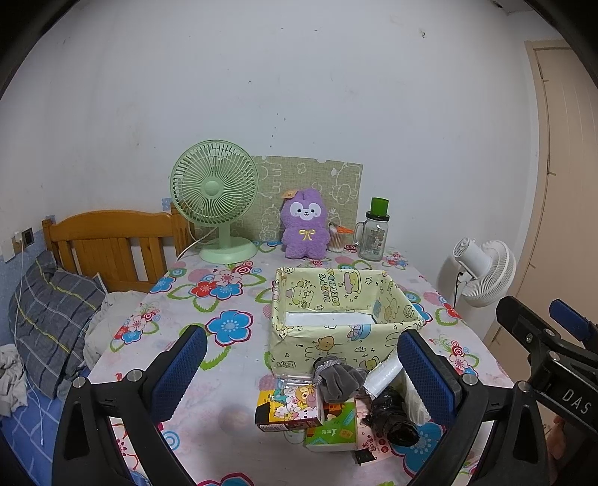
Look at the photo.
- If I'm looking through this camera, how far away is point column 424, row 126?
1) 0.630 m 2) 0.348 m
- 1
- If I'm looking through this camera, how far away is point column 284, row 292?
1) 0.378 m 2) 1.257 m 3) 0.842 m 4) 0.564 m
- 1
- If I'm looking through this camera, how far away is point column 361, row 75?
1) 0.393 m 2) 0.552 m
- 2
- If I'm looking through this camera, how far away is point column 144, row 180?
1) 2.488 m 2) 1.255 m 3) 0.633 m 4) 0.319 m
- 3
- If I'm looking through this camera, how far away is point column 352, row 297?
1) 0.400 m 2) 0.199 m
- 1
